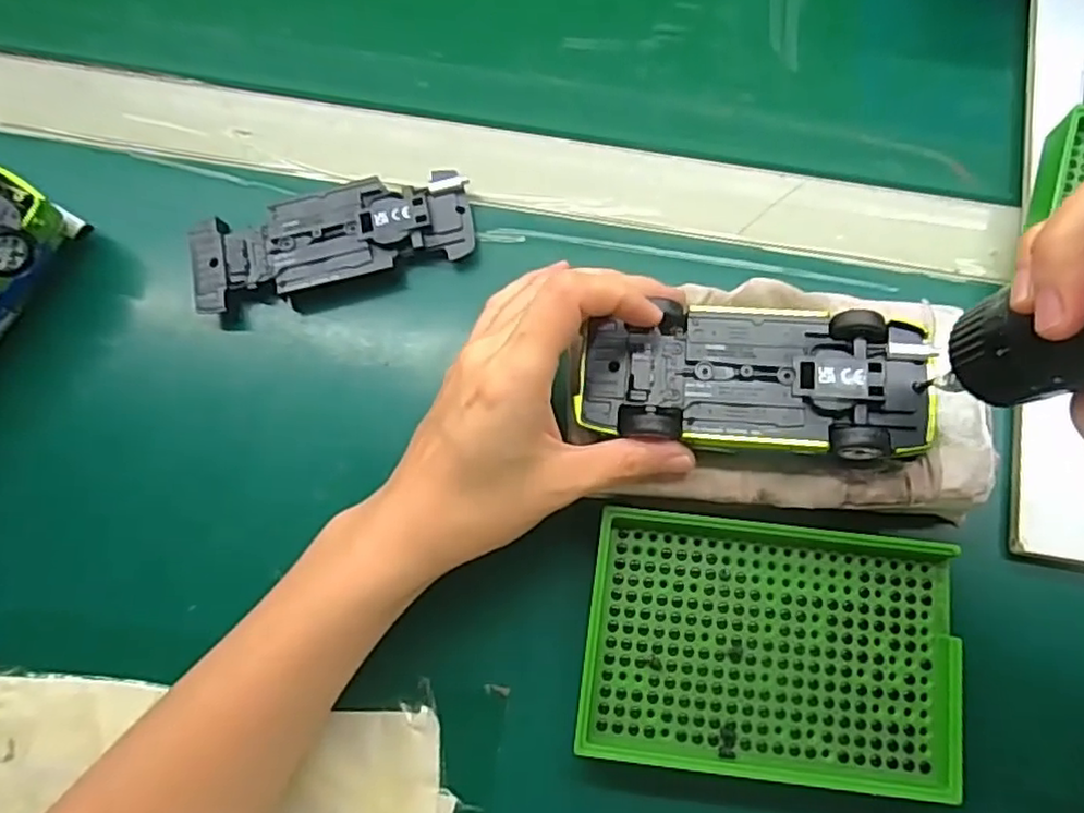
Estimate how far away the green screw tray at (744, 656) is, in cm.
27.9
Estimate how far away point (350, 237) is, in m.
0.32
